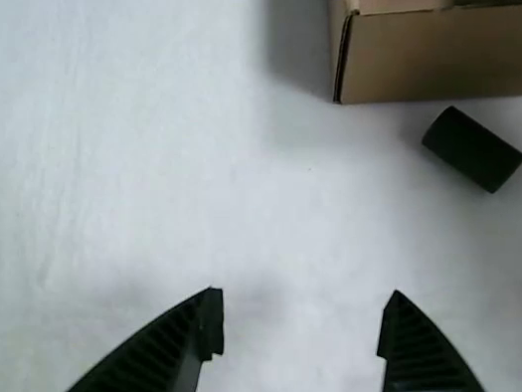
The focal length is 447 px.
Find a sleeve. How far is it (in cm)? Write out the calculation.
Location: (474, 148)
Edges: (432, 123), (511, 176)
Apparent size = sqrt((511 - 432)^2 + (176 - 123)^2) = 95 px
True size: about 3.6 cm
Depth = focal length * true size / apparent size = 447 * 3.6 / 95 = 16.9 cm
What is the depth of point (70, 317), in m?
0.182
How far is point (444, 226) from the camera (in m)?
0.180
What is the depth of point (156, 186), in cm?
19.9
